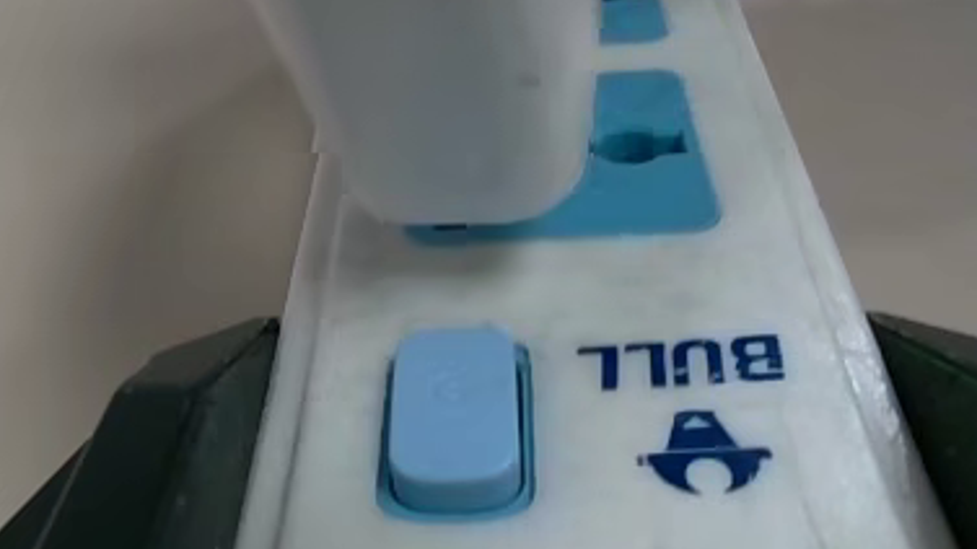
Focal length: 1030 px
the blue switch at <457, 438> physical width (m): 0.01
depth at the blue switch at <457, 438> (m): 0.08
